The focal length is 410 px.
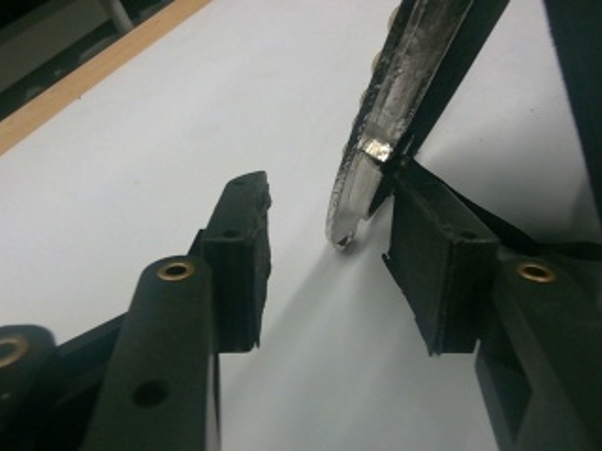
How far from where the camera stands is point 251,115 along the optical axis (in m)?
0.261

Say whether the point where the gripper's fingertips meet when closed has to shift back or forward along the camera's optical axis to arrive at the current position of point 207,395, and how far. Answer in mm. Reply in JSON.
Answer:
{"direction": "back", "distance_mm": 54}

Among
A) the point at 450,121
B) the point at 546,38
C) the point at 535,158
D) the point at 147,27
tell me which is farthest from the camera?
the point at 147,27

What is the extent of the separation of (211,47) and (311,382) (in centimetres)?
28.7

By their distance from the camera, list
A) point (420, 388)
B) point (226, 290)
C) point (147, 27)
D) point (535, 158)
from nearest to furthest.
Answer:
1. point (226, 290)
2. point (420, 388)
3. point (535, 158)
4. point (147, 27)

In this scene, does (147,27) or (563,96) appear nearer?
(563,96)

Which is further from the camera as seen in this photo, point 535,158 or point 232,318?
point 535,158

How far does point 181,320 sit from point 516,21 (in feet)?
0.984

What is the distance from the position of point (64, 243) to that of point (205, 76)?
0.160 m

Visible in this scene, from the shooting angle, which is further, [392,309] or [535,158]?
[535,158]

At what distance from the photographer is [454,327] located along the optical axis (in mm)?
82

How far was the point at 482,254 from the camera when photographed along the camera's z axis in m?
0.077

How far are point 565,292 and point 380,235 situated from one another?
0.374 ft

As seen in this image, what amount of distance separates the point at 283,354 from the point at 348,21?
0.266m

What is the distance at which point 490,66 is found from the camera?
24.2cm

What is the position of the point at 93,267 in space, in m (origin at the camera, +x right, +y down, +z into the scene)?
(-0.105, 0.021, 0.206)

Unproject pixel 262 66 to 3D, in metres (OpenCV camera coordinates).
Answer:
(-0.028, -0.116, 0.298)

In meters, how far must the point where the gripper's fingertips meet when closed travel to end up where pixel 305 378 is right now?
0.073

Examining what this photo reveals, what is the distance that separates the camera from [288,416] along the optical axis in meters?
0.142

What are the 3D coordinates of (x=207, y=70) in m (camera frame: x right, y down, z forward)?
(-0.071, -0.119, 0.313)

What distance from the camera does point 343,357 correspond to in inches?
5.94

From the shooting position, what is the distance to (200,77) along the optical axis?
30.6 centimetres

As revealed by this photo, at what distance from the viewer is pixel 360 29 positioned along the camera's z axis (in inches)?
12.03

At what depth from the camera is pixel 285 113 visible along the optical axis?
0.255m

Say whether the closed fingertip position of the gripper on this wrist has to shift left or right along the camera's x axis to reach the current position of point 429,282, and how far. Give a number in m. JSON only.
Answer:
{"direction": "right", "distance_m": 0.021}

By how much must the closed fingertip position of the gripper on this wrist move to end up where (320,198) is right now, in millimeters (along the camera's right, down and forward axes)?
(4, -9, 96)

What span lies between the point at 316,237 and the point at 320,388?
68 millimetres
